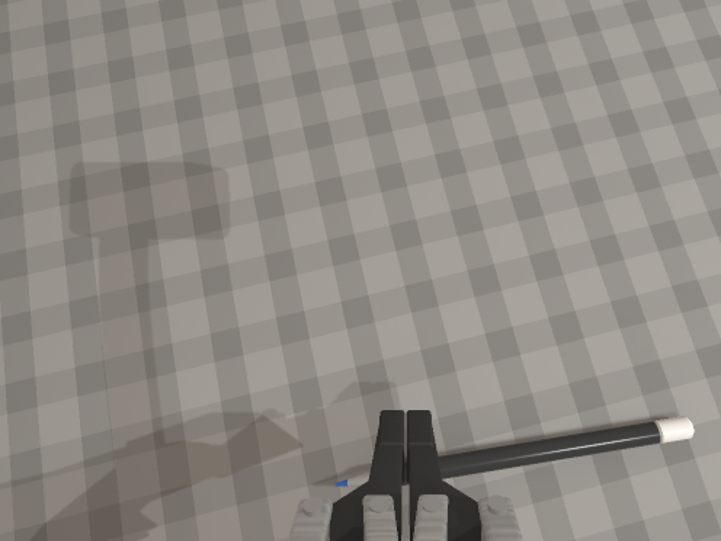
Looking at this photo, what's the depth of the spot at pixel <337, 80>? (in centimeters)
That's 21.2 centimeters.
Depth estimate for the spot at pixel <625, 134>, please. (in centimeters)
Roughly 19.6 centimeters from the viewpoint.
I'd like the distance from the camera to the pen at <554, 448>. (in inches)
Its depth is about 6.7 inches.
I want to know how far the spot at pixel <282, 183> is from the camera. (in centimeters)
Depth: 20.4 centimeters.
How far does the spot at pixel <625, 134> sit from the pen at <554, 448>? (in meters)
Approximately 0.122 meters.
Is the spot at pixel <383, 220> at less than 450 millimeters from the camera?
Yep.
